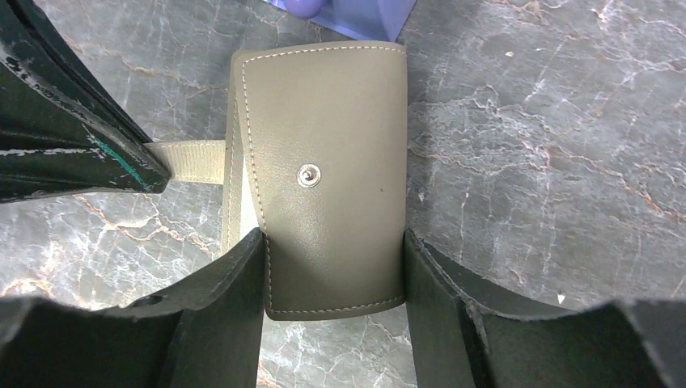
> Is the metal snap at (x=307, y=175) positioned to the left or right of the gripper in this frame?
Left
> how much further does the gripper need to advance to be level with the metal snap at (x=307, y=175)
Roughly 0.6 centimetres
